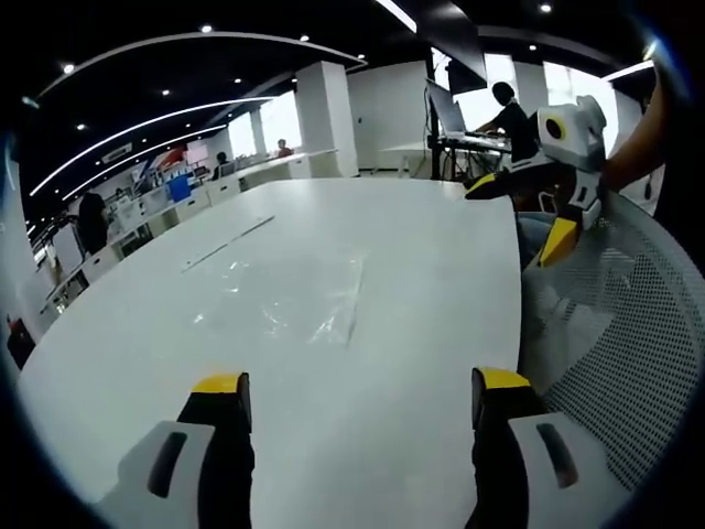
What margin of depth does the surface at (259, 150) have over the surface at (299, 88), in meters? No need to be exact.
1.9 metres, approximately.
The surface at (514, 317) from the surface at (220, 119), distance, in meters? No need to be exact.
Straight line: 8.0 metres.
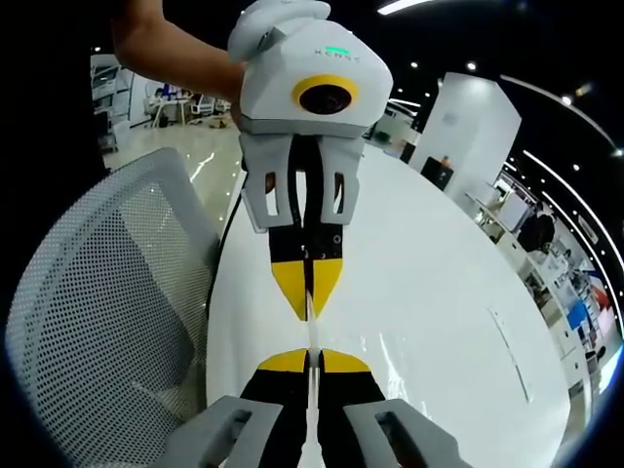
What margin of depth does the surface at (204, 164) have over the surface at (300, 300), in meters? No need to be exact.
2.1 metres, approximately.
The surface at (260, 205) from the surface at (474, 175), distance, in meters? No need to be exact.
Straight line: 2.9 metres.
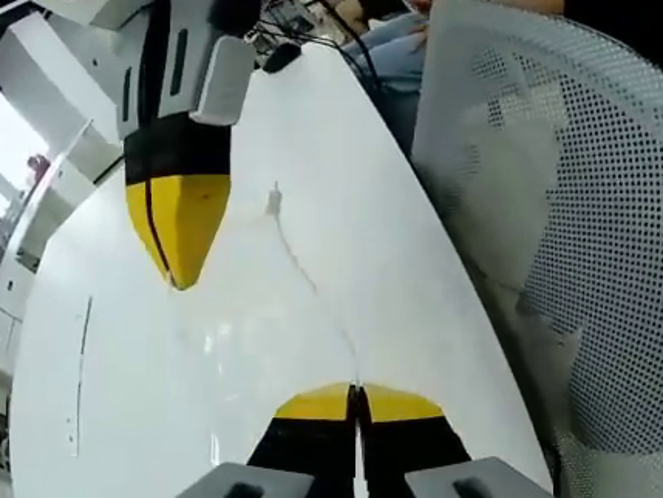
What margin of depth does the surface at (96, 181) have over the surface at (557, 317), in meters? No need to be exact.
3.0 metres, approximately.
The surface at (96, 181) from the surface at (547, 302), distance, in meters? No need to be exact.
Straight line: 4.3 metres.
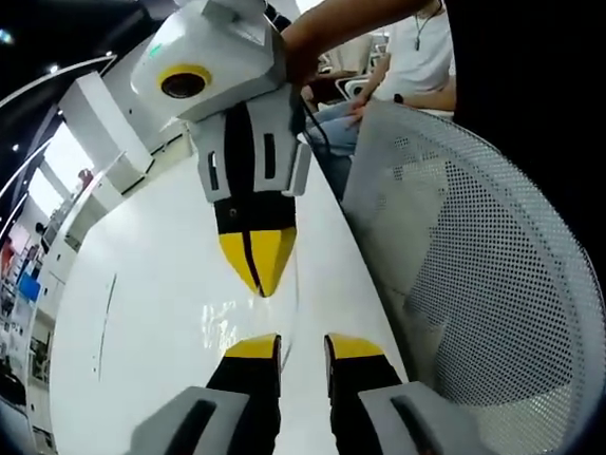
What margin of depth does the surface at (122, 214) have over the surface at (192, 80), in meters? No need to be exact.
0.6 metres, approximately.
The surface at (122, 214) from the surface at (189, 100), distance, in meters? No need to be exact.
Straight line: 0.9 metres.
